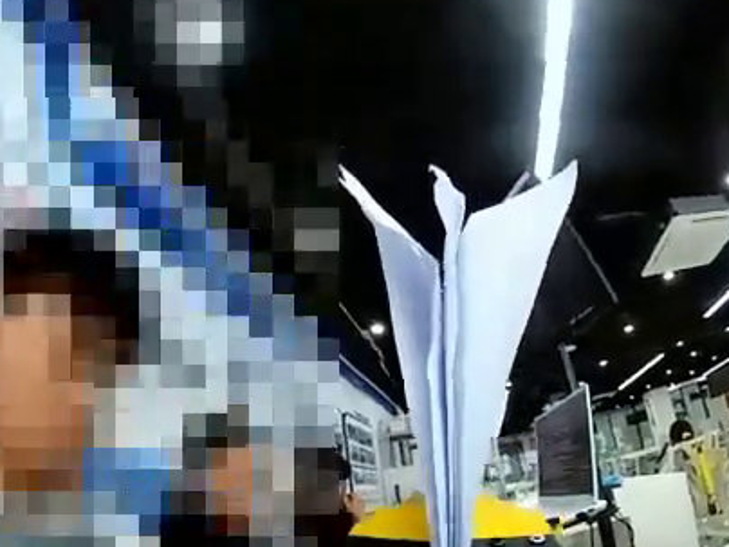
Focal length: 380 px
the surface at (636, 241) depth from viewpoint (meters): 2.94
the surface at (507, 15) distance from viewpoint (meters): 1.61
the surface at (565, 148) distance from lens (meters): 2.32
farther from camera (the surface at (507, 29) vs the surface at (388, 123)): surface at (388, 123)
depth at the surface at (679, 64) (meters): 1.55
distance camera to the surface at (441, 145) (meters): 2.38
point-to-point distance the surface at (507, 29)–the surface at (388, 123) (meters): 0.93
